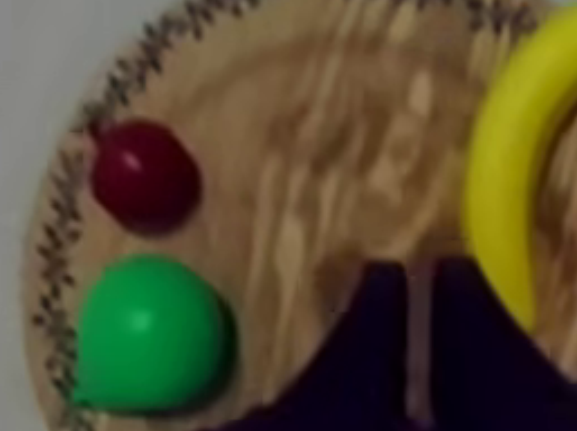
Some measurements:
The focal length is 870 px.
(1) Could you tell me whether the small red fruit would fit into a gap 20 mm wide? Return JSON.
Solution: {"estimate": false}
